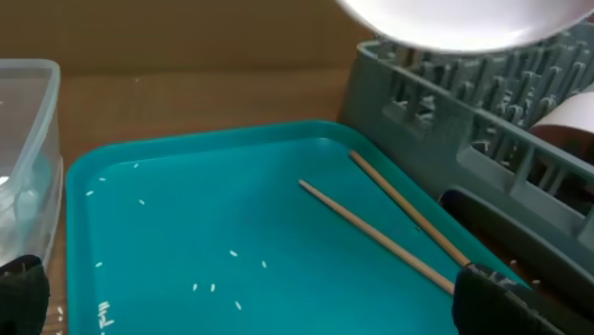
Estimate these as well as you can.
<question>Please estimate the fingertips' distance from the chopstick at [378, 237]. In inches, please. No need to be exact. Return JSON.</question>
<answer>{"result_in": 11}</answer>
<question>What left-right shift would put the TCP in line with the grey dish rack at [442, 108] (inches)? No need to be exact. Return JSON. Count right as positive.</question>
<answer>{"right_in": 7}</answer>
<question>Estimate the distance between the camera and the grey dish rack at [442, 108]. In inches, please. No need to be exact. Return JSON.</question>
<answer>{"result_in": 15}</answer>
